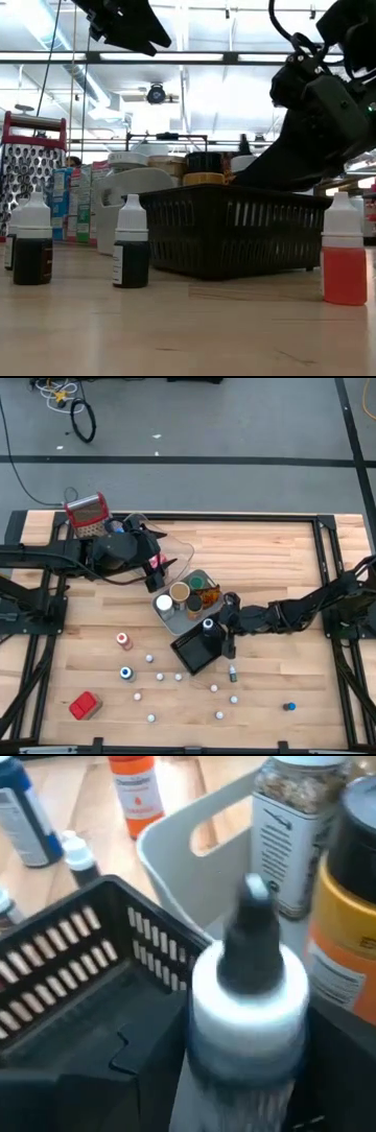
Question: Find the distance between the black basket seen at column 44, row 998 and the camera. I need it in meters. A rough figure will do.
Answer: 0.20 metres

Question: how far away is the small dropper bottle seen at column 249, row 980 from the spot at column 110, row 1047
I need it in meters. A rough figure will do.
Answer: 0.03 metres

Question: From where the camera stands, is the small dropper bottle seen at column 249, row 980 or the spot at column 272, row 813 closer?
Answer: the small dropper bottle seen at column 249, row 980

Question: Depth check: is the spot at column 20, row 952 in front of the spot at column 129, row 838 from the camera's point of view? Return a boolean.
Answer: true

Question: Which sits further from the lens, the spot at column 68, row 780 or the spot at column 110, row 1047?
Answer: the spot at column 68, row 780

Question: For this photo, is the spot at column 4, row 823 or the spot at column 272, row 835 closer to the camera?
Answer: the spot at column 272, row 835

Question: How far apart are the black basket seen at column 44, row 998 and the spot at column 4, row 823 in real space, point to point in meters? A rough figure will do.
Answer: 0.15 metres

